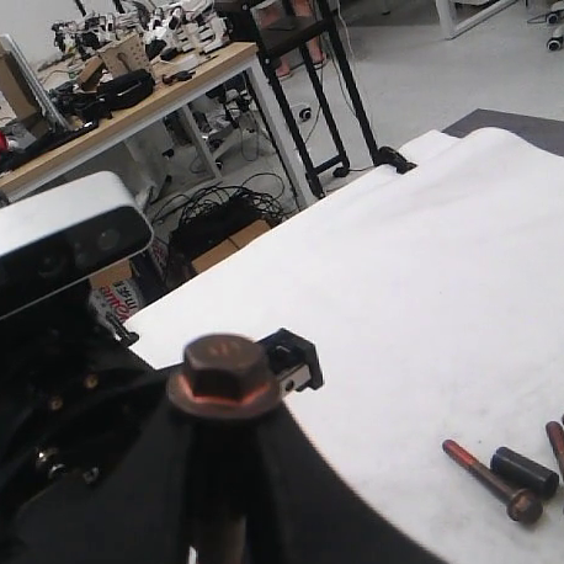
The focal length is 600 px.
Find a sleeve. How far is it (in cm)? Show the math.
Pixel: (525, 471)
Edge pixels: (517, 485), (531, 459)
Size in pixels = √((531 - 517)² + (485 - 459)²) = 30 px
Actual size ≈ 1.8 cm
Distance from the camera = focal length × actual size / size in pixels = 600 × 1.8 / 30 = 36.0 cm
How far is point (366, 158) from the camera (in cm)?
261.6
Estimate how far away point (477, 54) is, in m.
3.022
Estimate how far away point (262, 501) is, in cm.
9.3
